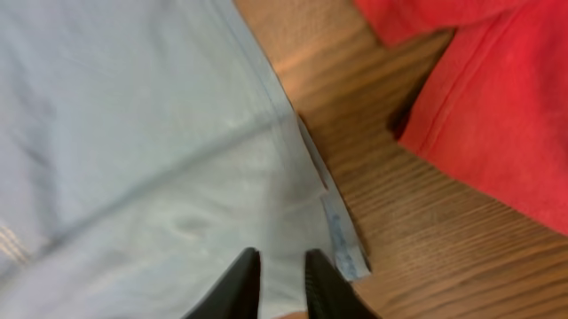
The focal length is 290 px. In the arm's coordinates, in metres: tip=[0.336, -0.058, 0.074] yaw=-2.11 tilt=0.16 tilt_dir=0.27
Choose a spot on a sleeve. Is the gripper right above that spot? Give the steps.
Sleeve: pixel (401, 19)
Where the gripper would land: (297, 173)
Offset right in the picture ≈ 0.047 m
Offset up in the picture ≈ 0.083 m
Picture right, in the arm's axes = (cos(yaw), sin(yaw)) = (cos(-2.11), sin(-2.11)) = (-0.513, -0.858)
Picture up, in the arm's axes = (-sin(yaw), cos(yaw)) = (0.858, -0.513)
Move = offset right × picture right + offset up × picture up = 0.047 × (-0.513, -0.858) + 0.083 × (0.858, -0.513) = (0.047, -0.083) m
Target = tip + move = (0.336, -0.058) + (0.047, -0.083) = (0.383, -0.141) m
Distance to move = √(0.047² + (-0.083)²) = 0.095 m
Lined up (within 0.02 m)? 0.095 ≥ 0.02, so no
